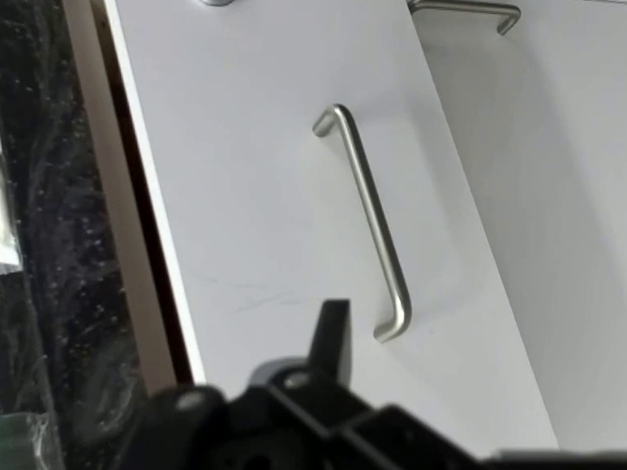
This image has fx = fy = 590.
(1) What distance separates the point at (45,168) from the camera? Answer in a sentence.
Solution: From the viewpoint of this photo, the point at (45,168) is 30.9 centimeters away.
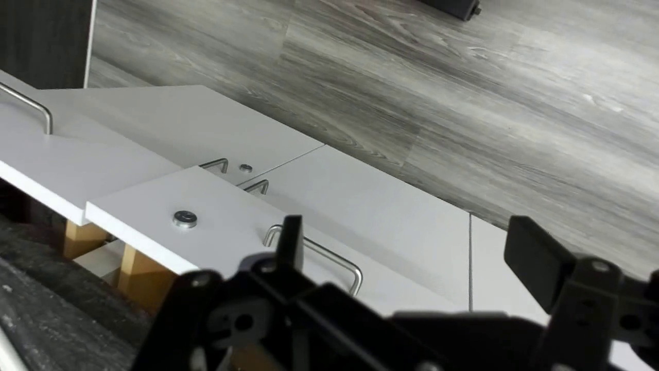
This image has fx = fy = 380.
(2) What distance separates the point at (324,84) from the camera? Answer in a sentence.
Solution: From the viewpoint of this photo, the point at (324,84) is 105.2 centimeters away.
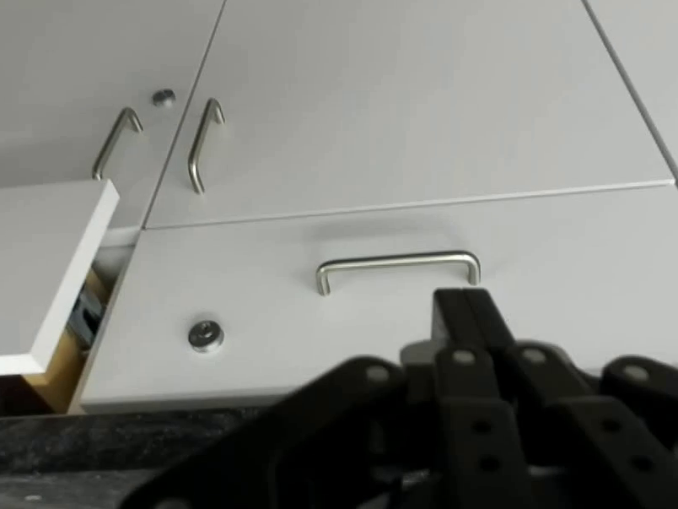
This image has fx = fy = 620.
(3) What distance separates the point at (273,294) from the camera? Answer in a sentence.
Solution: From the viewpoint of this photo, the point at (273,294) is 44.5 centimeters away.
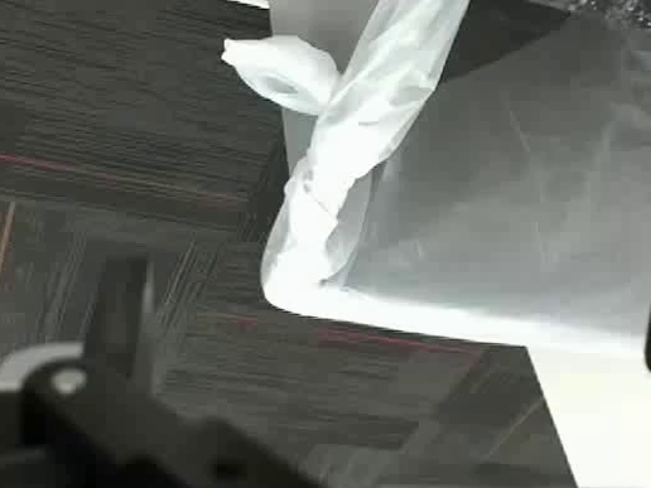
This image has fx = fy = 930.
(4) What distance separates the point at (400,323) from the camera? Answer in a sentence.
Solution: From the viewpoint of this photo, the point at (400,323) is 65.5 centimeters away.
